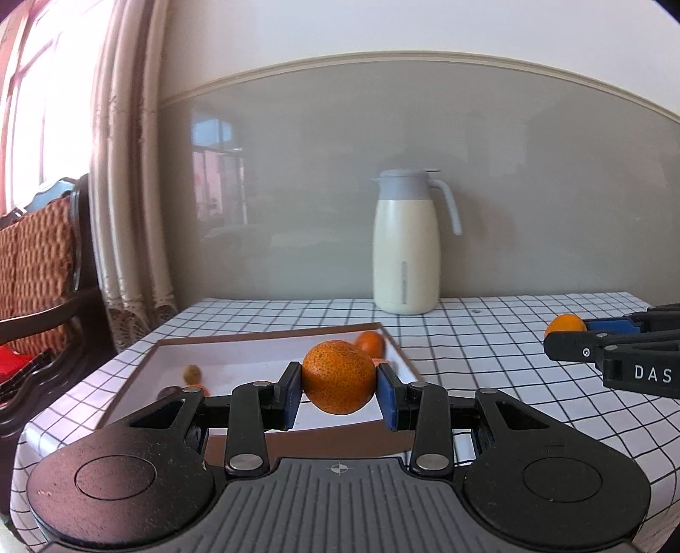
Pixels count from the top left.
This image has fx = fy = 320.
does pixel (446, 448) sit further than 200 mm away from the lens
No.

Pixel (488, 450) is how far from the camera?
It's roughly 61 mm from the lens.

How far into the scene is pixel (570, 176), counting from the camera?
Depth: 577 mm.

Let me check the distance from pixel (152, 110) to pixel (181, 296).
Around 509 mm.

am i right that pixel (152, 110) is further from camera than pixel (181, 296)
No.

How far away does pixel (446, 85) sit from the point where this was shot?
Looks like 571 mm.

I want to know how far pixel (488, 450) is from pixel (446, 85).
roughly 744 mm

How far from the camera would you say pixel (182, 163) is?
That's 705 mm.

